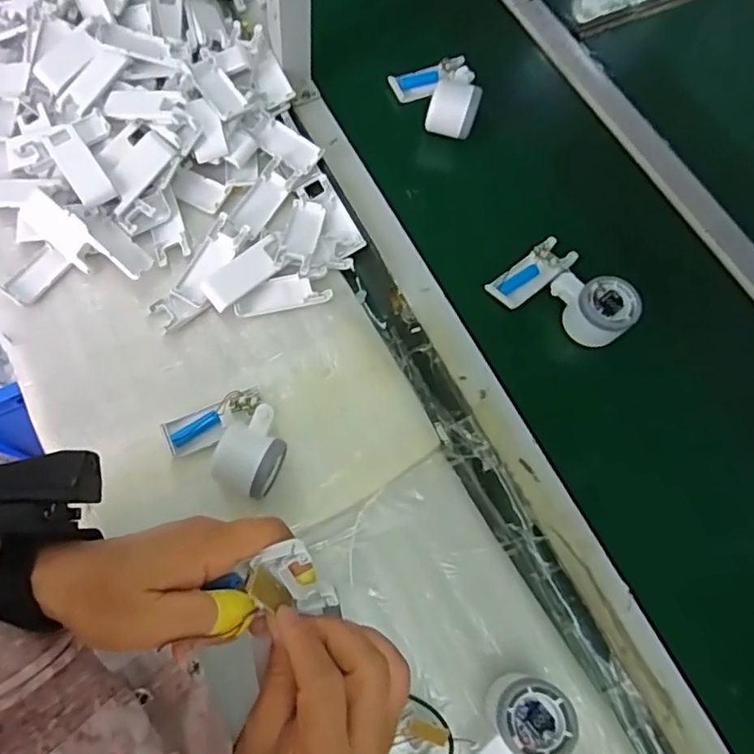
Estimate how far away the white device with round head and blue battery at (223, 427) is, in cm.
53.5
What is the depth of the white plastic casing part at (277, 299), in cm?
62.2
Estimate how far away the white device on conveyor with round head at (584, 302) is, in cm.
60.4
